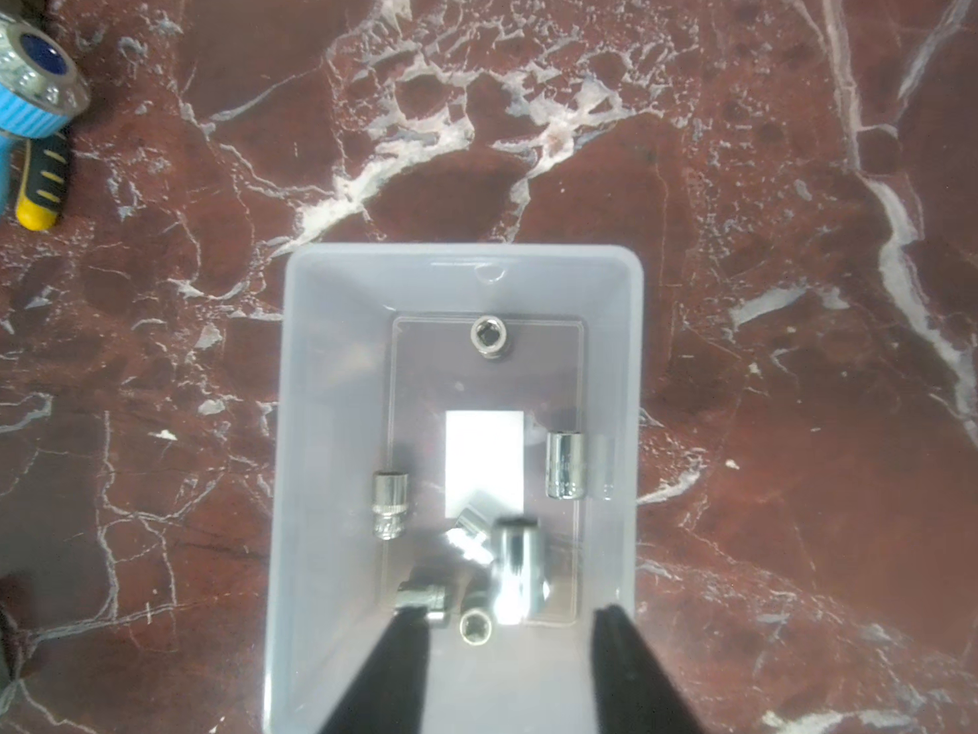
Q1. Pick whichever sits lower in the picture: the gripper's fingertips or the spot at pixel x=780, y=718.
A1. the spot at pixel x=780, y=718

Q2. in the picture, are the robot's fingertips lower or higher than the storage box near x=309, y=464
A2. lower

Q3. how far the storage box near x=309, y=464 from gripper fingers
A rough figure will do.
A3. roughly 4 inches

